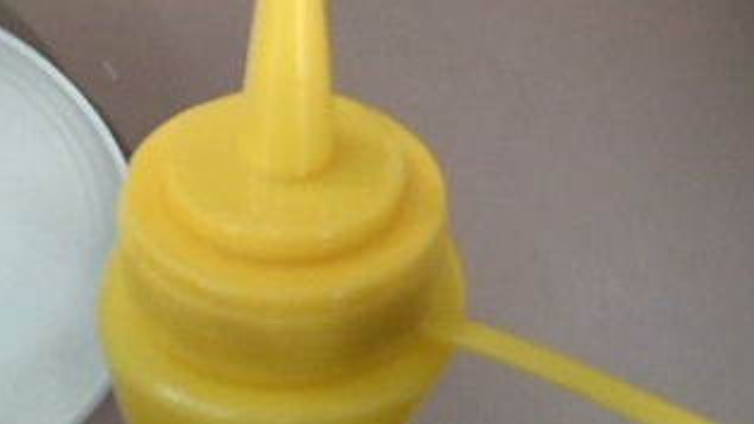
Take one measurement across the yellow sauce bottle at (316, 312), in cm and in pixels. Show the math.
Actual size ≈ 4.1 cm
Endpoints: (120, 215), (438, 373)
Size in the image = √((438 - 120)² + (373 - 215)²) = 355 px
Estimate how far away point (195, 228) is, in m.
0.10
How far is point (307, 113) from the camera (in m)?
0.10
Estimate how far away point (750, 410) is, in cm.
45.5
